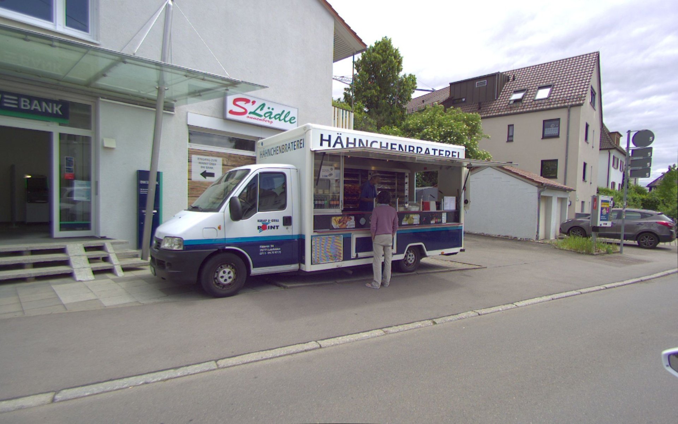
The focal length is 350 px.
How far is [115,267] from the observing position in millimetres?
6354

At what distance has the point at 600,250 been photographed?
1199 centimetres

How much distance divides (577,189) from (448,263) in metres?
22.1

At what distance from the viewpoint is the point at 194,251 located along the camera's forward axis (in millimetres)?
5020

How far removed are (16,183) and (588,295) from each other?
14976 millimetres

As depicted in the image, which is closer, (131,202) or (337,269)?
(337,269)

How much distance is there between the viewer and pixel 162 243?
5126 mm

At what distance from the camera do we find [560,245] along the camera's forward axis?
1262 cm

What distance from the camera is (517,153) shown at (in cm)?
2623

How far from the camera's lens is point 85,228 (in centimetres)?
782

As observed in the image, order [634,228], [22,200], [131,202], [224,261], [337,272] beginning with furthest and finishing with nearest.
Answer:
[634,228] → [22,200] → [131,202] → [337,272] → [224,261]

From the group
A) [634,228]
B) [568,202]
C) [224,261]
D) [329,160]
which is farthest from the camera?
[568,202]

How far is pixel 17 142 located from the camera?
33.7ft

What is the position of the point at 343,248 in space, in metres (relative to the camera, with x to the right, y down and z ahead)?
(0.03, 0.60, 6.33)

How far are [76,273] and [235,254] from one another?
2849 mm

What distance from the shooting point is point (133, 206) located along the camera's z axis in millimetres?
8035

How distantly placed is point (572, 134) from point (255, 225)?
84.6ft

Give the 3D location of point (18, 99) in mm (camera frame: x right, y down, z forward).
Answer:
(-6321, -2166, 6813)

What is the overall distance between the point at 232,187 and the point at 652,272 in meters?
10.6

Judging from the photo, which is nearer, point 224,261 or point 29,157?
point 224,261

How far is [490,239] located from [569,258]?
12.7 feet

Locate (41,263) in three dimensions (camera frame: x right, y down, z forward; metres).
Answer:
(-5.84, 0.91, 6.76)

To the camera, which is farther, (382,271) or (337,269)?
(337,269)
